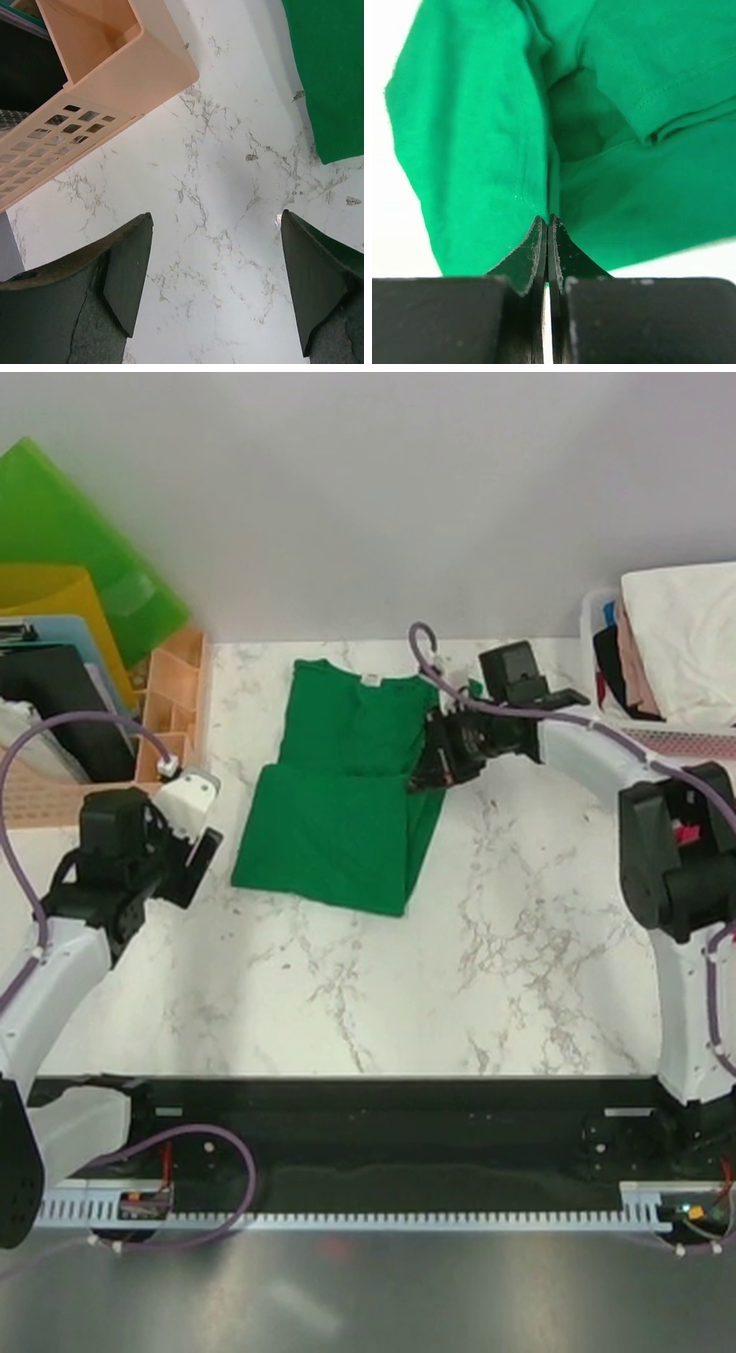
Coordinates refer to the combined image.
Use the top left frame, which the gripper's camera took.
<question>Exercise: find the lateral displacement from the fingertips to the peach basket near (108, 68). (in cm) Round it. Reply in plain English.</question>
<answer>I need to move sideways to line up with the peach basket near (108, 68), and the move is 7 centimeters left.</answer>
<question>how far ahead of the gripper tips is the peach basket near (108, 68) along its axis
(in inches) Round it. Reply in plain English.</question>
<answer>The along-axis distance from the fingertips to the peach basket near (108, 68) works out to 4 inches.</answer>
